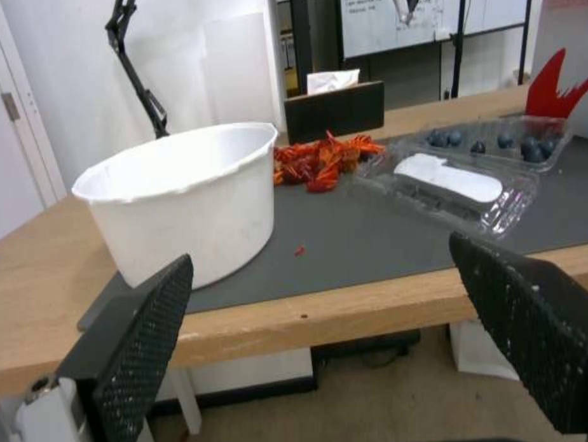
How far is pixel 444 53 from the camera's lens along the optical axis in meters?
2.667

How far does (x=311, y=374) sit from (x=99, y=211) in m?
1.007

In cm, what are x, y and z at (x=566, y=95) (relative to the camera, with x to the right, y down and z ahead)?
(41.7, -14.3, 47.0)

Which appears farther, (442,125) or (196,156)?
(442,125)

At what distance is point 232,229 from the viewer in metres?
0.310

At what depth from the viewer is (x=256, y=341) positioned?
0.265 meters

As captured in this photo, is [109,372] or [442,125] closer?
[109,372]

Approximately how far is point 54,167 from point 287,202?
2.204 feet

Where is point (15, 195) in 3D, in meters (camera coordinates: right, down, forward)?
(-0.629, -0.043, 0.689)

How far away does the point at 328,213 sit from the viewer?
1.350 feet

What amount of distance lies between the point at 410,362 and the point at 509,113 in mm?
806

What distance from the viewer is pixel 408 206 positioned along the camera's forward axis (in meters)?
0.370

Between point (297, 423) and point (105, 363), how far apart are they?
3.713ft

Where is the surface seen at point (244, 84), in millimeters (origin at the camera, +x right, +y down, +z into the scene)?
(-129, -267, 808)

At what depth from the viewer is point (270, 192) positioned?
35.5 cm

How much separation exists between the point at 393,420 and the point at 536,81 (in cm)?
85.7

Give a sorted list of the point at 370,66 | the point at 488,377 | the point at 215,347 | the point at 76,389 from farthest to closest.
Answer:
the point at 370,66 → the point at 488,377 → the point at 215,347 → the point at 76,389

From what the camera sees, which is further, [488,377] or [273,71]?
[488,377]

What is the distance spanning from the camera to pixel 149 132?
87.2 centimetres

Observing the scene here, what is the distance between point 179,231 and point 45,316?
185 millimetres

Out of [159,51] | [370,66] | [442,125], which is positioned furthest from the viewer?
[370,66]

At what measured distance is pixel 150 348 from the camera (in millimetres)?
87

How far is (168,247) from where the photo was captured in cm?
28.9
